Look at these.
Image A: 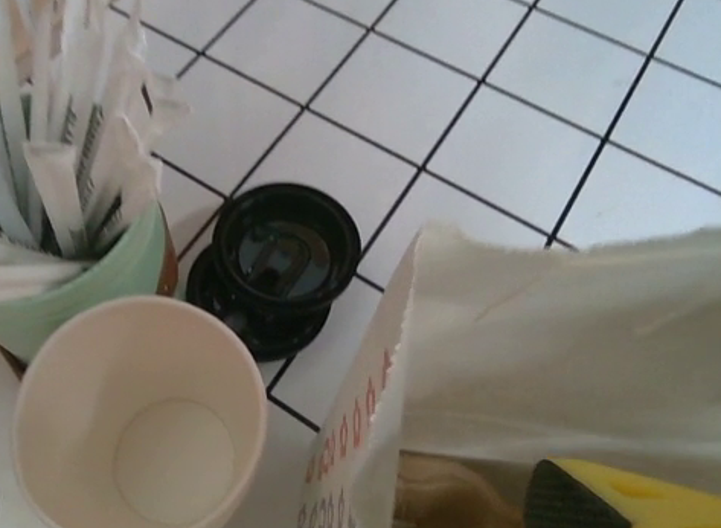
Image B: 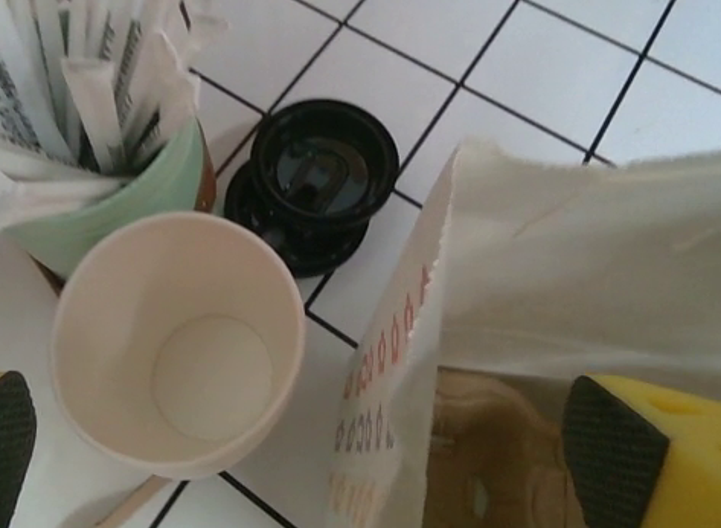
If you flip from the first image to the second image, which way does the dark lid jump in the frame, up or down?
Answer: up
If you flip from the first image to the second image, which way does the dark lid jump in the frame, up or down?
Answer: up
